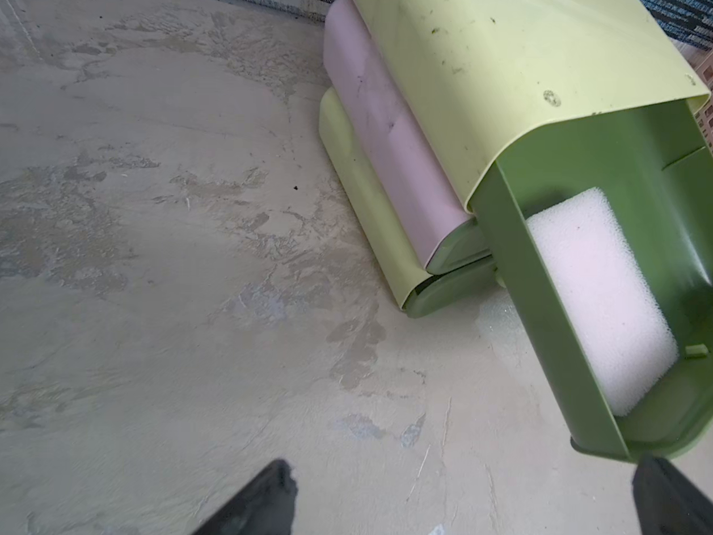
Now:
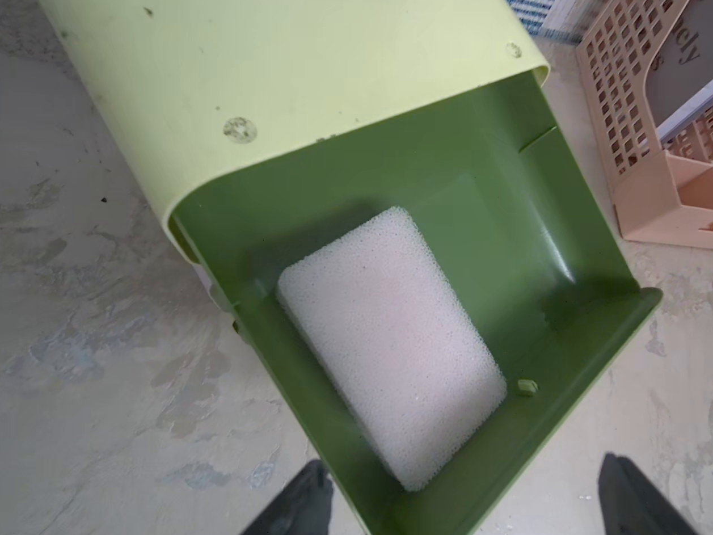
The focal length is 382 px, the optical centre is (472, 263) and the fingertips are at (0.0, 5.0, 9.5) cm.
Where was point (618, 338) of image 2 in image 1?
out of view
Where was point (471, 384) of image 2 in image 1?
[653, 340]
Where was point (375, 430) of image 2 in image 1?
[590, 358]
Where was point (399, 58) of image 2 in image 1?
[625, 72]
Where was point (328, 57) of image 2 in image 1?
[588, 64]
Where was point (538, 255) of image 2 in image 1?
[679, 257]
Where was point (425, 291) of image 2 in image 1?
[618, 256]
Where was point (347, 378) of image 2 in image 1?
[572, 309]
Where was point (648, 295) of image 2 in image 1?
out of view
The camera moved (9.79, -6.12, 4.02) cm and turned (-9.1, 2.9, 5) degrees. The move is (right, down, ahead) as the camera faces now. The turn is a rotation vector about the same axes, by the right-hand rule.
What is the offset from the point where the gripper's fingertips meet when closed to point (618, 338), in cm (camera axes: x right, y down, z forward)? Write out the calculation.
Same point in image 1: out of view, so can't triangulate
Depth ≈ 21.0 cm
Right of the camera ≈ 8.1 cm
Down from the camera ≈ 3.9 cm
Offset = (right, down, depth) − fingertips = (8.1, 3.9, 21.0) − (0.0, 5.0, 9.5) = (8.1, -1.1, 11.5) cm
Between the fingers? no
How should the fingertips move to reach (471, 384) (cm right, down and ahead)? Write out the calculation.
Same point in image 1: (653, 340)
Lens distortion: small
Corrected for the turn = (653, 340) rotated by (9.1, -2.9, -5) degrees = (630, 263)
Shift in x = 630 − 471 = 159 px
Pixels from centre = 630 − 472 = 158 px
Depth = (focal length × move right − pixels from centre × move ahead) ÷ shift = (382 × 9.79 − 158 × 4.02) ÷ 159 = (3739.78 − 635.16) ÷ 159 = 3104.62 ÷ 159 = 19.5 cm
Right of the camera ≈ 0.0 cm
Down from the camera ≈ 5.8 cm
Offset = (right, down, depth) − fingertips = (0.0, 5.8, 19.5) − (0.0, 5.0, 9.5) = (0.0, 0.8, 10.0) cm
Between the fingers? no
